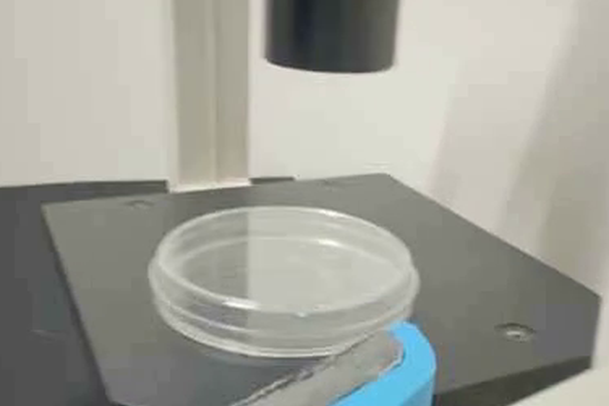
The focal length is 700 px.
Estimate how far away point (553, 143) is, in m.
0.445
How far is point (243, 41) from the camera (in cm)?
35.8
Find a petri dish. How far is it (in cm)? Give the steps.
Location: (251, 280)
Edges: (149, 281), (418, 281)
Apparent size = 418 - 149 = 269 px
Physical size ≈ 9.0 cm
Depth = focal length * physical size / apparent size = 700 * 9.0 / 269 = 23.4 cm
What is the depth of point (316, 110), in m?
0.703
